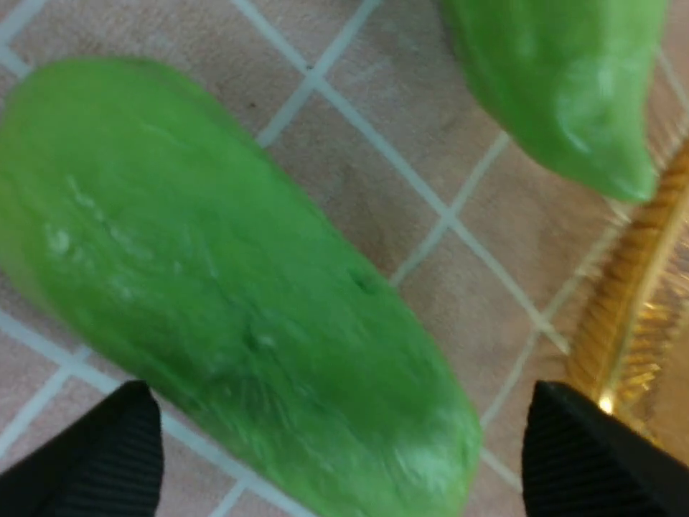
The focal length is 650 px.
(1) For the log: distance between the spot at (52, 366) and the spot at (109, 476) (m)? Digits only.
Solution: 0.046
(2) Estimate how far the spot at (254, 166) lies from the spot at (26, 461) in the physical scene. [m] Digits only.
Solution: 0.053
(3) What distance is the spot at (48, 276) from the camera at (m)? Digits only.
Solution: 0.098
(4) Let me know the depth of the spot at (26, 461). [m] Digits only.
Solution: 0.085
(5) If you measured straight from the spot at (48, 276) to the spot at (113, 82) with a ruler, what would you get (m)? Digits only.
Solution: 0.031
